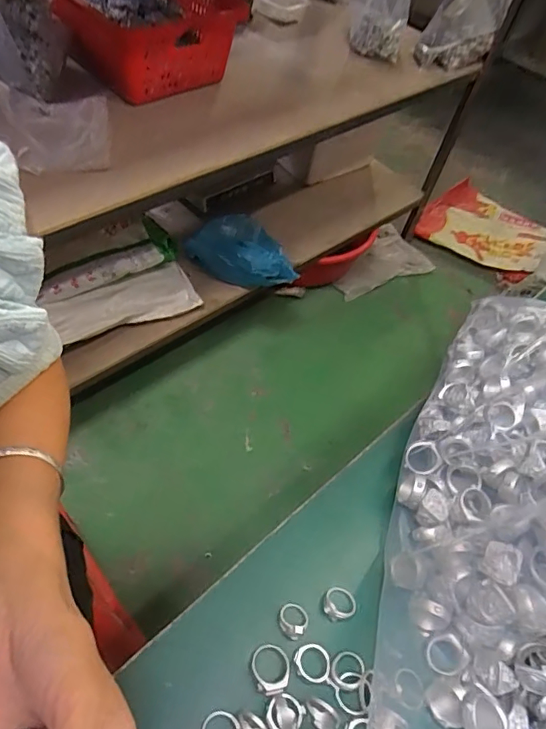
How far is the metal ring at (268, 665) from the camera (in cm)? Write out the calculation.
Opposite edges: (269, 643), (269, 695)
Real size ≈ 3.3 cm
Size in the image = 695 - 643 = 52 px
Focal length ≈ 490 px
Distance from the camera = focal length · real size / size in the image = 490 · 3.3 / 52 = 31.1 cm
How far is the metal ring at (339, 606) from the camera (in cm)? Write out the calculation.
Opposite edges: (321, 603), (356, 603)
Real size ≈ 2.4 cm
Size in the image = 356 - 321 = 35 px
Distance from the camera = focal length · real size / size in the image = 490 · 2.4 / 35 = 33.6 cm
